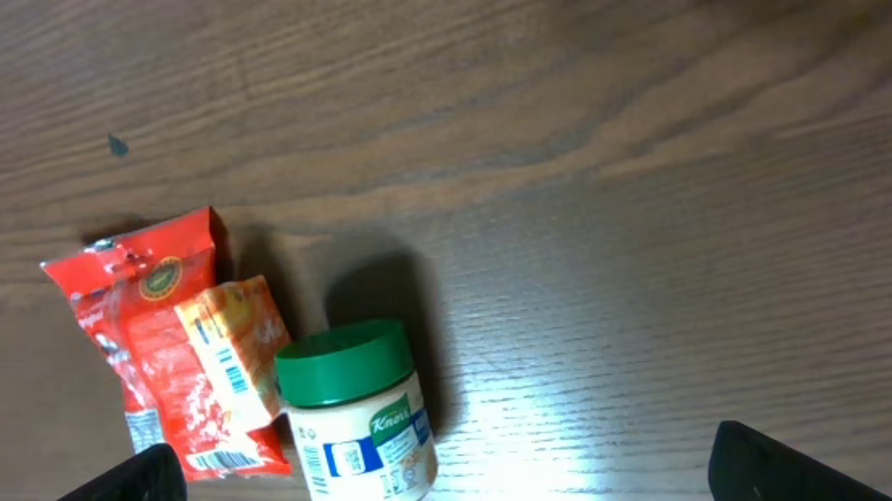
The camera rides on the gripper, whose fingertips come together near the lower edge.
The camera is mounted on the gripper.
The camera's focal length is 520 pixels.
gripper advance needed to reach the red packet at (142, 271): 21.1 centimeters
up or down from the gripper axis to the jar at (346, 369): down
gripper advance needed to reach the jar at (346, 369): 12.3 centimeters
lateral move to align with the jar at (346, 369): 3.9 centimeters left
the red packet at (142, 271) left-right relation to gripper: left
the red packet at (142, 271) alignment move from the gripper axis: 17.4 centimeters left, then 4.8 centimeters down
